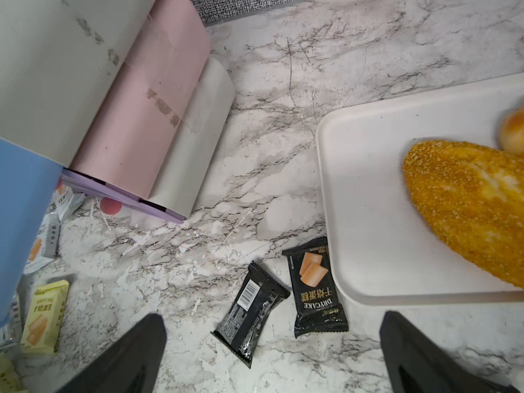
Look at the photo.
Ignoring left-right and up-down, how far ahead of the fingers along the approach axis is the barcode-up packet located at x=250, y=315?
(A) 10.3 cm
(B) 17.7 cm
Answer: (A)
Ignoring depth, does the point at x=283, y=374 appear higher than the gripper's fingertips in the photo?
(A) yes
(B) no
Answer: (B)
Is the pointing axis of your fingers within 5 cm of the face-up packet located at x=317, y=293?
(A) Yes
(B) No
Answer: (B)
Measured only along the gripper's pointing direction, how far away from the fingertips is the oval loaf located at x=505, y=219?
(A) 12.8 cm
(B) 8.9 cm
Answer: (B)
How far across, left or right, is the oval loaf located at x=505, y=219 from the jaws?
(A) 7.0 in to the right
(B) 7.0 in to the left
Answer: (A)
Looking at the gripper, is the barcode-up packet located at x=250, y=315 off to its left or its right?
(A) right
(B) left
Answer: (B)
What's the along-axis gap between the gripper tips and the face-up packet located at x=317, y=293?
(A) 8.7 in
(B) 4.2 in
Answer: (B)
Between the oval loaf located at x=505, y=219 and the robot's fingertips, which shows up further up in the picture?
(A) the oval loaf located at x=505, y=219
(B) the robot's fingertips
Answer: (A)
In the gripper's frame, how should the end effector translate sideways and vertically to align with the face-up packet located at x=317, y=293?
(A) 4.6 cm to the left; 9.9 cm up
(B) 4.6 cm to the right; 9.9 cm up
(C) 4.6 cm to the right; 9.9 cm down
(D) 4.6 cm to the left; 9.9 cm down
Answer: (C)
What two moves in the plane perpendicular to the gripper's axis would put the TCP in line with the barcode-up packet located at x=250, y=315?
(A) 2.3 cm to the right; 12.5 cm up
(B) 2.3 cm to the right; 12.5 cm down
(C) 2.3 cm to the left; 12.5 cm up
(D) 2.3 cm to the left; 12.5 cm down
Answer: (D)
